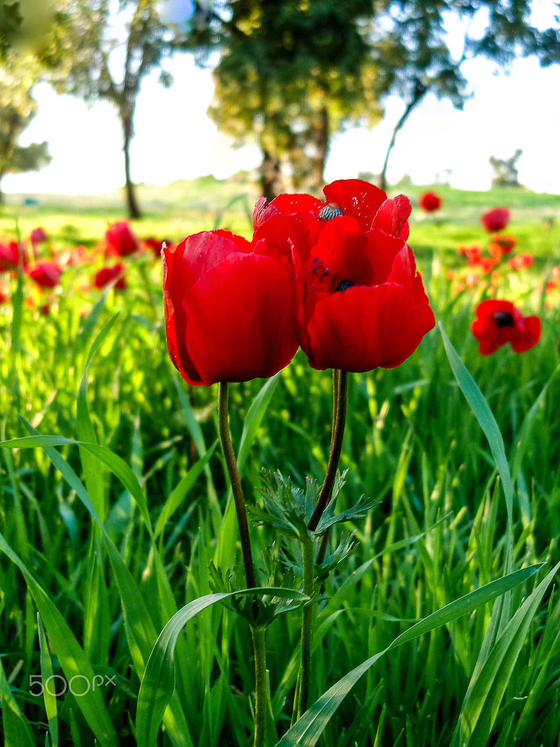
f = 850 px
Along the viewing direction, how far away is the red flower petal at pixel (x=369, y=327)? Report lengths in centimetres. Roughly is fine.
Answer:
approximately 28 cm
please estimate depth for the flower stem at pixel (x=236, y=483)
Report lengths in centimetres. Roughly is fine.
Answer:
approximately 30 cm
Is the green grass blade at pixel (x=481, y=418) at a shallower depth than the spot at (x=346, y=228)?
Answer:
no
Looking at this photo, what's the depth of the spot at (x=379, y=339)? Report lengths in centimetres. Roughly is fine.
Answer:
approximately 29 cm
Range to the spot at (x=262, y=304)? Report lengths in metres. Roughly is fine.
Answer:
approximately 0.29 m
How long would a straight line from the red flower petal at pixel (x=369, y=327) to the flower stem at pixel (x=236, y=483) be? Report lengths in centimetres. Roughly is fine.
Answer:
approximately 7 cm
